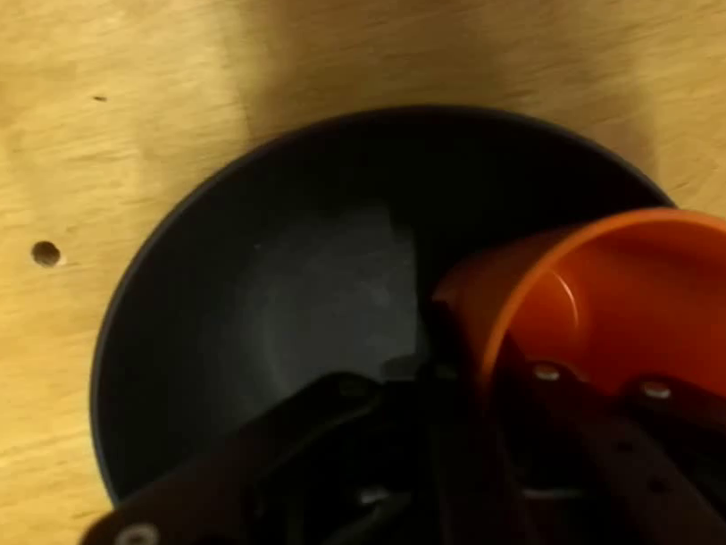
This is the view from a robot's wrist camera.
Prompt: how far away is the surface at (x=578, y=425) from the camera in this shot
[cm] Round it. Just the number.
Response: 10

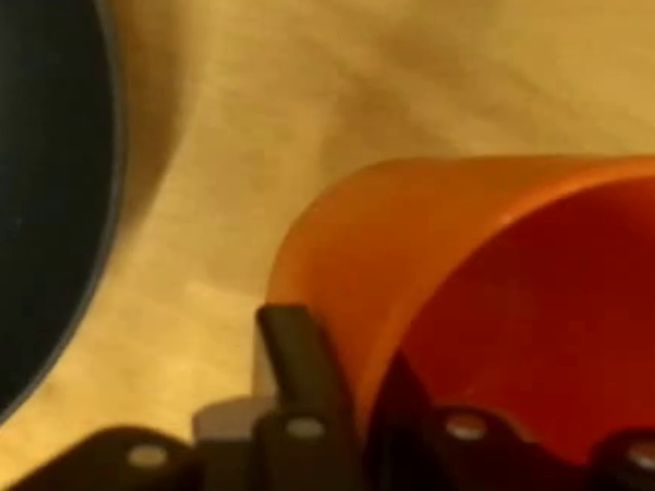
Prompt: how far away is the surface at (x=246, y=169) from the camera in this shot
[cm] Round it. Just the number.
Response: 27

